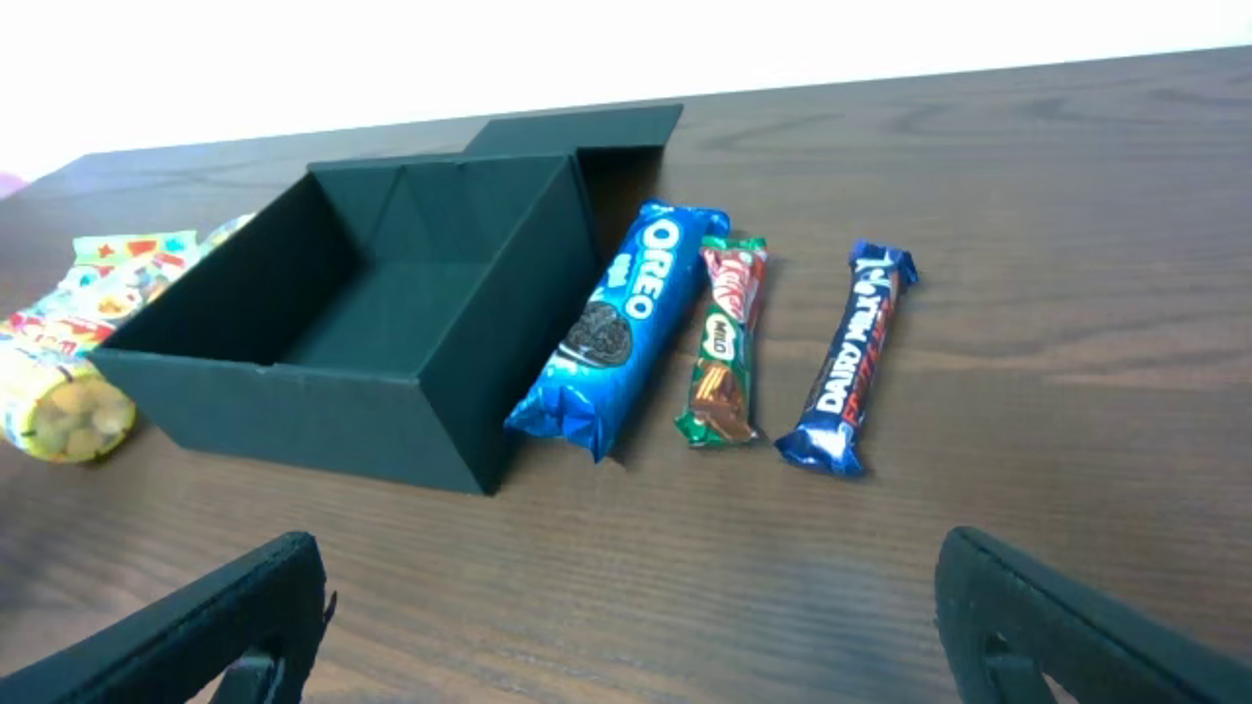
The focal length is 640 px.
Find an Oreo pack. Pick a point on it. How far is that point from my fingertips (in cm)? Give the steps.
Where the fingertips would meet: at (618, 582), depth ≈ 9.5 cm
Oreo pack: at (576, 403), depth ≈ 27.3 cm
Forward = object depth − fingertip depth = 27.3 − 9.5 = 17.8 cm
Right of the fingertips ≈ -1.9 cm
Down from the fingertips ≈ -1.1 cm
Distance = √(forward² + right² + down²) = √(17.8² + (-1.9)² + (-1.1)²) = 17.9 cm
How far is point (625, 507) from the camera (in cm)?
27.5
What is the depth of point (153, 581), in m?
0.30
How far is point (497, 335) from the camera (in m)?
0.29
